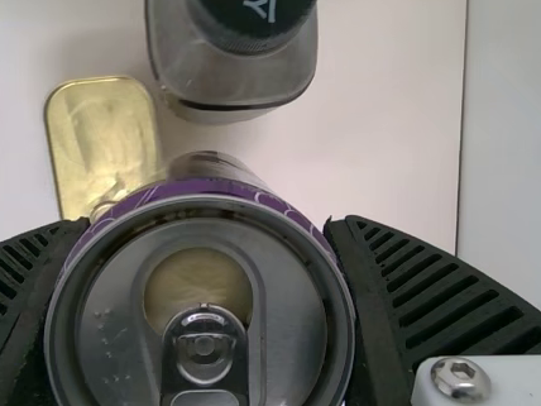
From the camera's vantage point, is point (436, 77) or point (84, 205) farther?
point (436, 77)

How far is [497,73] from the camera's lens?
1.027ft

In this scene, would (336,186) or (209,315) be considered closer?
(209,315)

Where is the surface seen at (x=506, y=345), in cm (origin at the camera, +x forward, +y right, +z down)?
(7.7, 3.6, 2.2)

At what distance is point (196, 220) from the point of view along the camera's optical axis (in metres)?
0.09

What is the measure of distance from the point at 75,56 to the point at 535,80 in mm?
264

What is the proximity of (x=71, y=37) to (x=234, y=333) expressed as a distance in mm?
259

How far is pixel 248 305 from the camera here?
8.9cm

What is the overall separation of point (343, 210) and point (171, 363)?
254 millimetres

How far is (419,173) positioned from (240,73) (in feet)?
0.65

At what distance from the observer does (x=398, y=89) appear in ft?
1.08

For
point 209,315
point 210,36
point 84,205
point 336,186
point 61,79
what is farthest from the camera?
point 336,186

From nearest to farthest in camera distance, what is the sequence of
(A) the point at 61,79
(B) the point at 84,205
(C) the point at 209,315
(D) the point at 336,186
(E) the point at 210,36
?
(C) the point at 209,315 < (E) the point at 210,36 < (B) the point at 84,205 < (A) the point at 61,79 < (D) the point at 336,186

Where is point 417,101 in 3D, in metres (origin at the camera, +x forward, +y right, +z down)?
(0.333, 0.097, -0.067)

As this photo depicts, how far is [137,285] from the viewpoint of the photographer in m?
0.09

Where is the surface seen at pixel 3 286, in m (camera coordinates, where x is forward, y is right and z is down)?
(0.089, -0.049, 0.015)

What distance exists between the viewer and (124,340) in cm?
8.7

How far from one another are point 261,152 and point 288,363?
0.23 m

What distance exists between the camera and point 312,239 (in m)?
0.09

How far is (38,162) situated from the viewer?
28.5 centimetres

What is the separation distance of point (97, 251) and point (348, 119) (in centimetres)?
25.8

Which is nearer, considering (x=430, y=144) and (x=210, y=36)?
(x=210, y=36)

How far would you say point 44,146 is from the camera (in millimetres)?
285
